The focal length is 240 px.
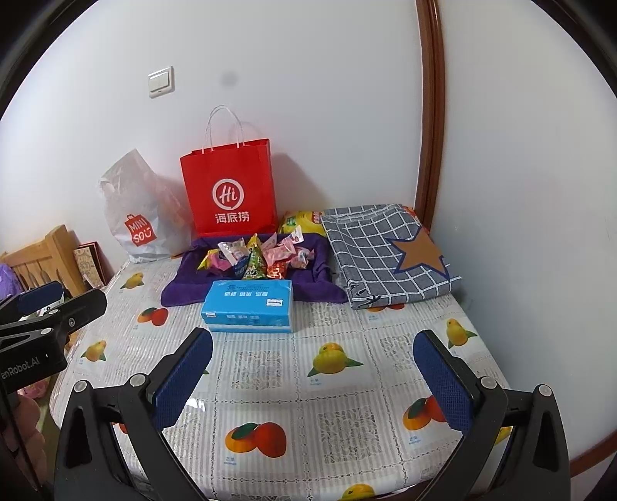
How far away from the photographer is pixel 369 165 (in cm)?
66.1

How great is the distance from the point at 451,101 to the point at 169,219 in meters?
0.848

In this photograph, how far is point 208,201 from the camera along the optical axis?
0.558m

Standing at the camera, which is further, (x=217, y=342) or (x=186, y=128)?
(x=186, y=128)

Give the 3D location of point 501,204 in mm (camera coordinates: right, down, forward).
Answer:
(417, -129, 392)

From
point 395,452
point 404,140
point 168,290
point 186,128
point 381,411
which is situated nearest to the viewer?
point 395,452

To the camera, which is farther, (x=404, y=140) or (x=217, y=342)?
(x=404, y=140)

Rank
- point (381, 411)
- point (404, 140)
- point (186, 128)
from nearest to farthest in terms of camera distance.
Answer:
point (381, 411), point (186, 128), point (404, 140)

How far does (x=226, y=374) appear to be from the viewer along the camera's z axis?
1.072 ft

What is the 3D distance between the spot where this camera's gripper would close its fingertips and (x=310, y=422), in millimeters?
227

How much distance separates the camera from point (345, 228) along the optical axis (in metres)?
0.626

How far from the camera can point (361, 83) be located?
517 millimetres

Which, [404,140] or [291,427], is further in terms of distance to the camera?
[404,140]

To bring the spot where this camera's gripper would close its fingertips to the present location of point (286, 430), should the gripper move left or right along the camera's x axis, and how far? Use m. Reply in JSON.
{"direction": "left", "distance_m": 0.037}

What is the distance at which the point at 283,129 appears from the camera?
583mm

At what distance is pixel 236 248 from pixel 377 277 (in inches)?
12.37

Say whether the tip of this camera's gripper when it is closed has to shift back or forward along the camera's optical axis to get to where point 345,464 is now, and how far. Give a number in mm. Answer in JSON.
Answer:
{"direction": "forward", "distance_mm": 86}

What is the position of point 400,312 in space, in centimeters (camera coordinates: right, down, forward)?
(16.7, 9.7, 43.1)

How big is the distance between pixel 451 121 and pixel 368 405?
711mm

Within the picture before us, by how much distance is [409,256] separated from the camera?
53.3 cm

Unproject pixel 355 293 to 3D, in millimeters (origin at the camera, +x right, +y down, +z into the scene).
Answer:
(77, 56, 428)

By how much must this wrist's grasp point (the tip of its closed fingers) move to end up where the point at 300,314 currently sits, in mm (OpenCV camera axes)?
(-26, 61, 308)

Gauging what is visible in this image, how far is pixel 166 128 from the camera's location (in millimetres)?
521

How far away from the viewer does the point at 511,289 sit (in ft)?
1.257

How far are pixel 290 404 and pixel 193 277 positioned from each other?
0.367 meters

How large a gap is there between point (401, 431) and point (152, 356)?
428 mm

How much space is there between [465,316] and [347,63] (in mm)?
703
